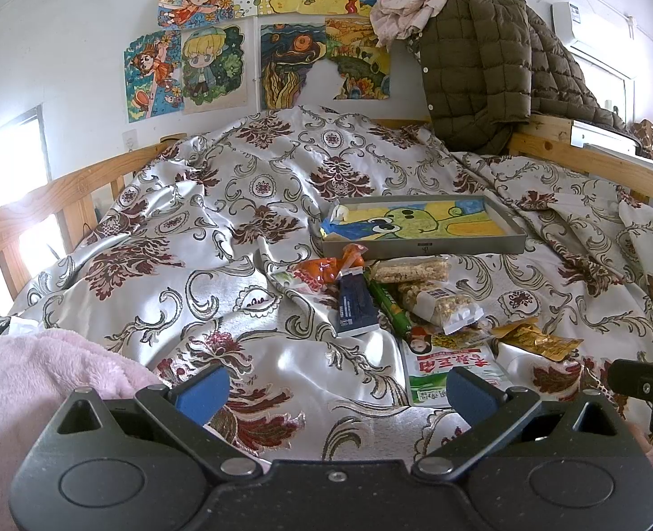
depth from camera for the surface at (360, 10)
1077mm, roughly.

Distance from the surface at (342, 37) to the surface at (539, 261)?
Estimated: 1163mm.

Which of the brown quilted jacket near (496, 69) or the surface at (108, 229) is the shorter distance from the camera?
It's the surface at (108, 229).

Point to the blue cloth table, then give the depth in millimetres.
I can't answer that: there isn't a blue cloth table in the photo.

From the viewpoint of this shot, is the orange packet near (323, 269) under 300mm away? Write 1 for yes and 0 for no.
0

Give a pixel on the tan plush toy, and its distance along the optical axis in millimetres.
There isn't a tan plush toy in this view.

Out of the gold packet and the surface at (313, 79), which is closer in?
The gold packet.

